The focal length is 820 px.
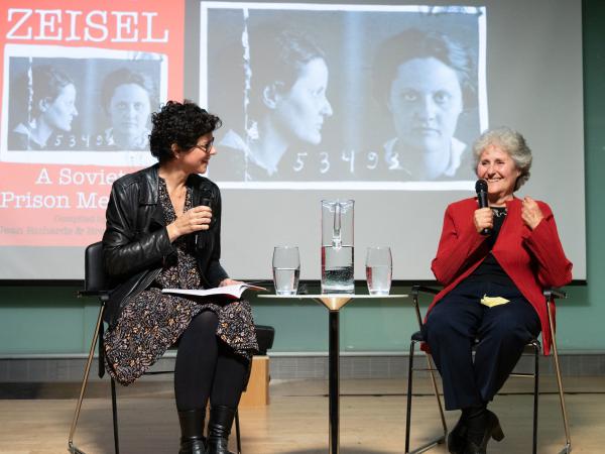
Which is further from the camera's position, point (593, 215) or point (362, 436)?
point (593, 215)

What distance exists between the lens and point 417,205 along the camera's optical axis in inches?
177

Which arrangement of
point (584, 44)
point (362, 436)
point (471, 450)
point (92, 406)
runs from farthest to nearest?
point (584, 44) > point (92, 406) > point (362, 436) > point (471, 450)

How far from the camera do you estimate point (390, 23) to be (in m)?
4.53

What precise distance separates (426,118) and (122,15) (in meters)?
1.73

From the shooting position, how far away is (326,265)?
214cm

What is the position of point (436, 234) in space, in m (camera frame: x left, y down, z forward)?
(-0.73, 0.04, 4.49)

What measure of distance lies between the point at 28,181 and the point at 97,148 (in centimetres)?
39

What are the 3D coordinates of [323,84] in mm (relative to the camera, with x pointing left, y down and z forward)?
(-113, -777, 4492)

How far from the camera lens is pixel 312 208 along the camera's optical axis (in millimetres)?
4469

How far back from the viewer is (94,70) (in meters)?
4.41

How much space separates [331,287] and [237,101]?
2480mm

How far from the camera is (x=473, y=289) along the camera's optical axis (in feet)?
9.18

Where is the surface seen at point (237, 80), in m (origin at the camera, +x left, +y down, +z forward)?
(0.35, -0.79, 4.45)

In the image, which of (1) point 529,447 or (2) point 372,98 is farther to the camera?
(2) point 372,98

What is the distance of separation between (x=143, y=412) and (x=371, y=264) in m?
1.98

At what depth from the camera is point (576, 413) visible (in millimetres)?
3637

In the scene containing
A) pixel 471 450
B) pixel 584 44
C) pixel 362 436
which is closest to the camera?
pixel 471 450

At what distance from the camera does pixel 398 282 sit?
4453 millimetres

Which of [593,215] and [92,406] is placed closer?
[92,406]

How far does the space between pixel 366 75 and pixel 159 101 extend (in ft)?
3.71

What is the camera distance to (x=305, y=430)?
325 cm

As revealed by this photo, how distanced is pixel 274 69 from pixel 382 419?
2.00 meters
